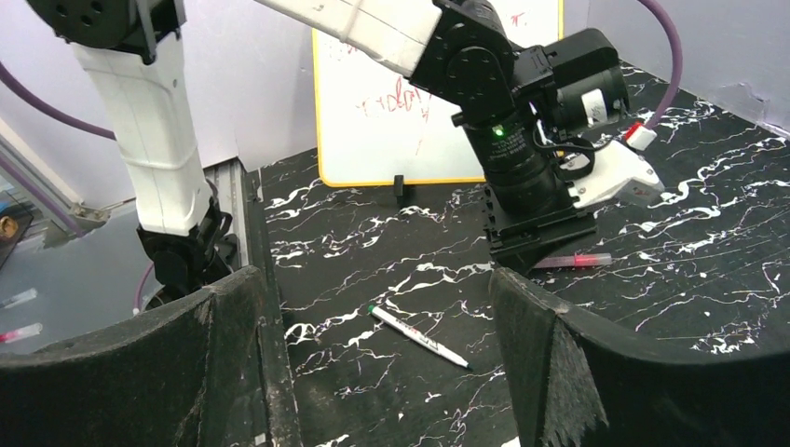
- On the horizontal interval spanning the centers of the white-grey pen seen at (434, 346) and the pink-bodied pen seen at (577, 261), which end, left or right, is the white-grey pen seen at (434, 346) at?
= left
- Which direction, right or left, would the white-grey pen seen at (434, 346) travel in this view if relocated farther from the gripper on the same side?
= right
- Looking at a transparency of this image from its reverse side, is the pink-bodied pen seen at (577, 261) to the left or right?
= left
